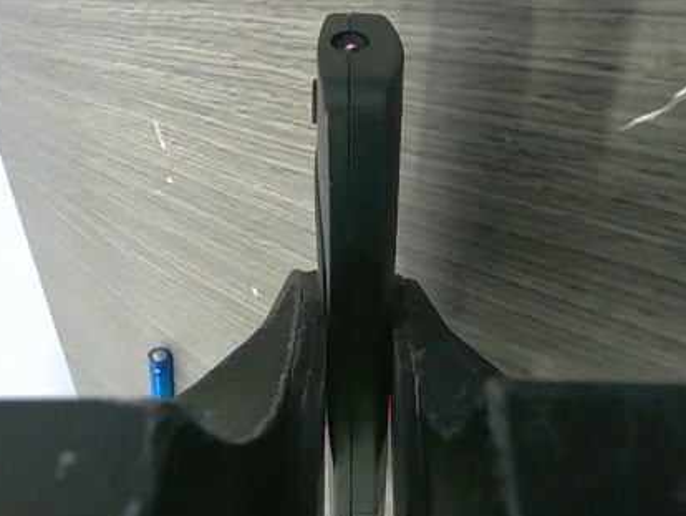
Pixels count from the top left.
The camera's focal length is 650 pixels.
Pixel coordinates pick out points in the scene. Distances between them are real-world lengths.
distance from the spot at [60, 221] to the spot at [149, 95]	6.9 inches
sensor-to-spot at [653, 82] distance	3.7 inches
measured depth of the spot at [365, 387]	4.6 inches
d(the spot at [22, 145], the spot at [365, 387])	12.8 inches
